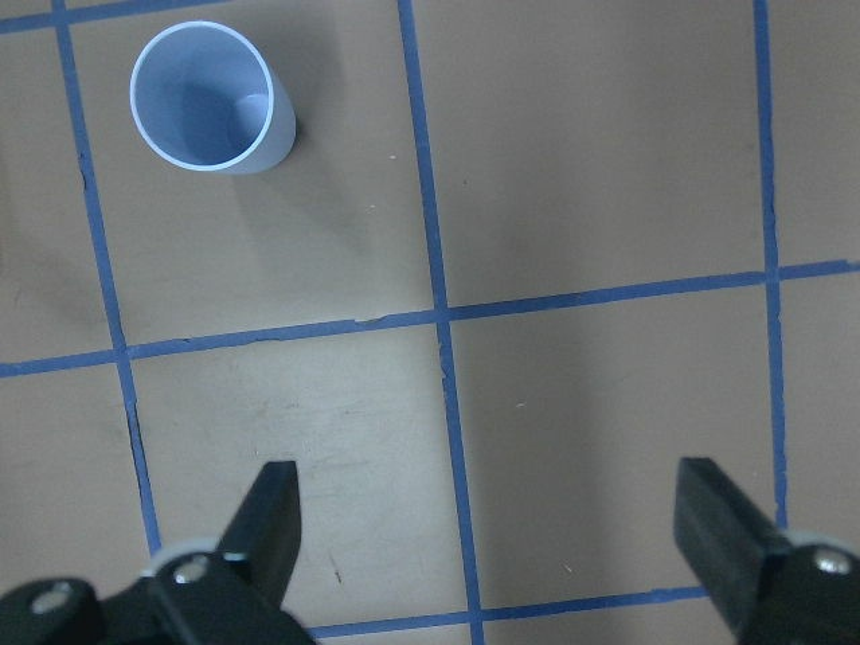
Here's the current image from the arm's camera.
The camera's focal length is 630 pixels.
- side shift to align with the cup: left 0.17 m
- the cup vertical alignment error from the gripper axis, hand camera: up 0.12 m
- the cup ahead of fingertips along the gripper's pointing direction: 0.29 m
